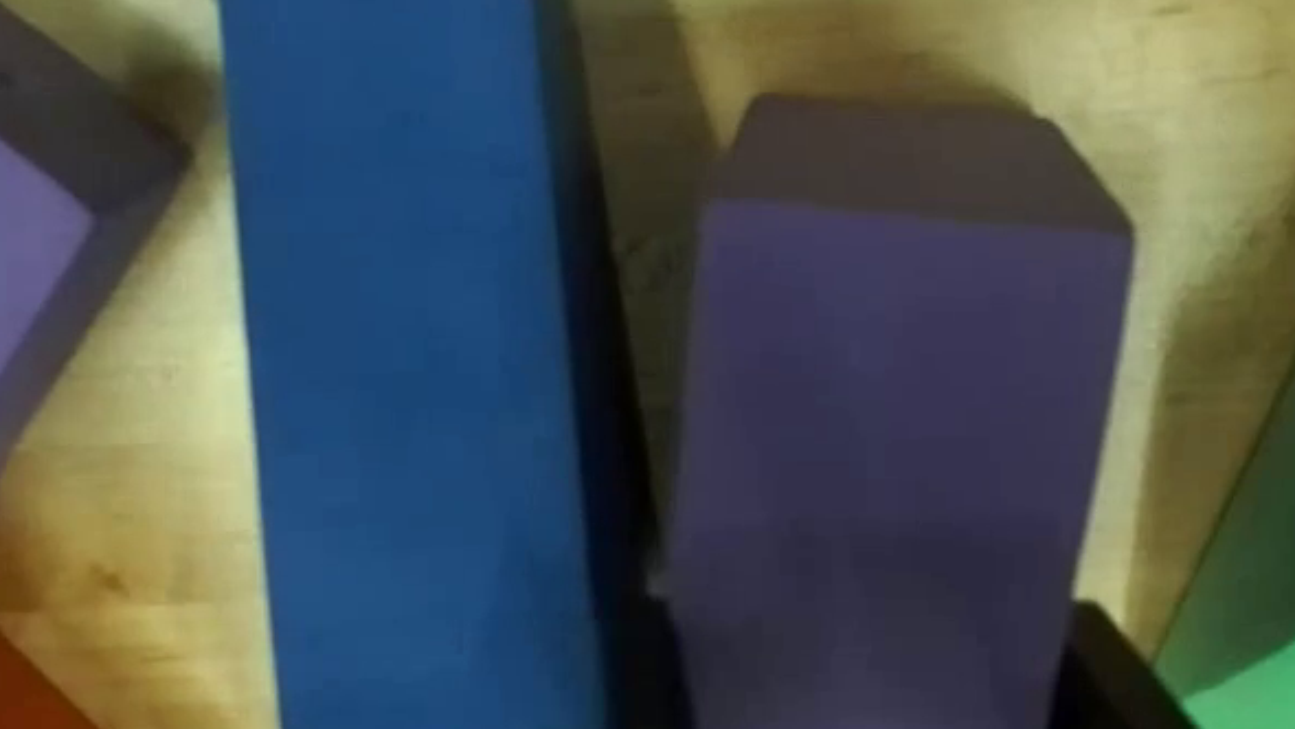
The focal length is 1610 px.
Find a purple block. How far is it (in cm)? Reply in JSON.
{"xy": [914, 271], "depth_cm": 13.5}
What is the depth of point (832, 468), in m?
0.142
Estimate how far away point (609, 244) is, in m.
0.211
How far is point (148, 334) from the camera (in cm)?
23.2
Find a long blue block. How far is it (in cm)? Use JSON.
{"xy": [446, 440], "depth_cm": 17.5}
